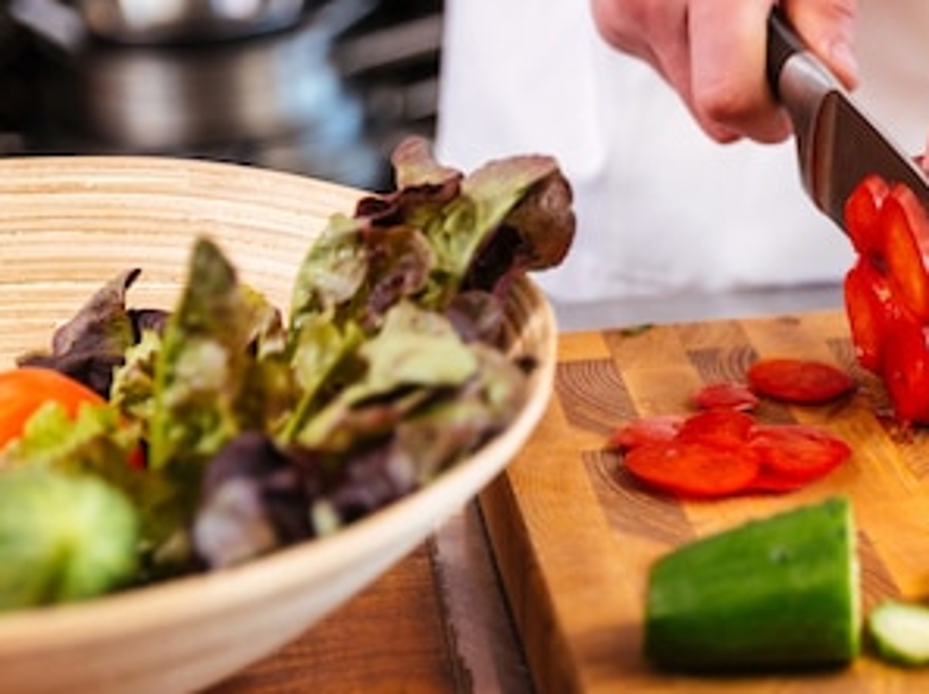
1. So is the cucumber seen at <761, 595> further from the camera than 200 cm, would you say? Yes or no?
No.
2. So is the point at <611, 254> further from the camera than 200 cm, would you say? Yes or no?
No.
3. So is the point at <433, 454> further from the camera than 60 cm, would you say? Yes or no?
Yes.
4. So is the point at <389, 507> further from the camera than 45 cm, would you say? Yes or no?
Yes.
